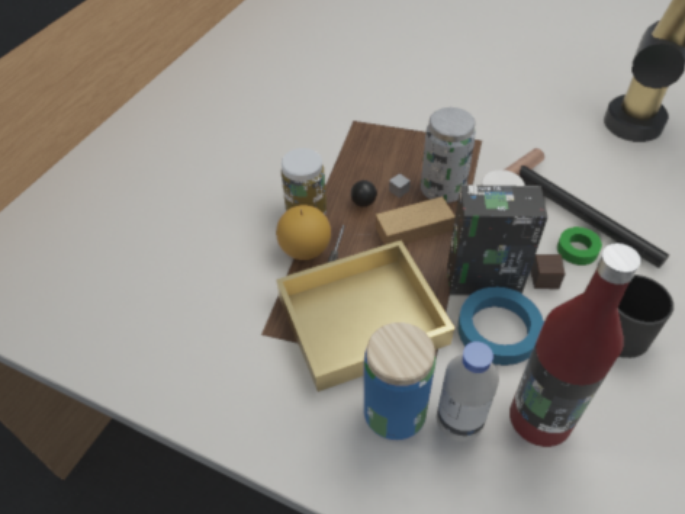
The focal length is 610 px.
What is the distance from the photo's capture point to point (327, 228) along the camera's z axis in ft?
2.901

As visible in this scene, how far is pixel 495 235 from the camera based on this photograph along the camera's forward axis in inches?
30.29

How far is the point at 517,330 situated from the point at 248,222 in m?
0.437

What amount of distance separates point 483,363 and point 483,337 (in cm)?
17.2

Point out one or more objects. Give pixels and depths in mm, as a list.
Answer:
- hammer (585, 209): 937 mm
- bottle (573, 353): 578 mm
- jar (447, 153): 903 mm

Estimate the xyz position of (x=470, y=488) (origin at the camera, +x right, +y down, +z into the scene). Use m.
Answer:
(0.146, 0.263, 0.691)

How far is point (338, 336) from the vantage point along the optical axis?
0.824 meters

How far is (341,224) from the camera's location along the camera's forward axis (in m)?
0.963

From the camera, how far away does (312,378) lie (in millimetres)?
778

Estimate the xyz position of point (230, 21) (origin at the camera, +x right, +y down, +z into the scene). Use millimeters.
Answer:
(-249, -523, 1373)

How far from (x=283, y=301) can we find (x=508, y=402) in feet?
1.048

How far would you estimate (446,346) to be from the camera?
814 mm

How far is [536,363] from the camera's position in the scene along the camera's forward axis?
0.635 m

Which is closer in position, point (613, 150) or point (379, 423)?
point (379, 423)

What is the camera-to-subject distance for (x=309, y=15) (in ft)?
4.532

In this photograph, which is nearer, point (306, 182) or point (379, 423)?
point (379, 423)

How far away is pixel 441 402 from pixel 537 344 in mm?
137
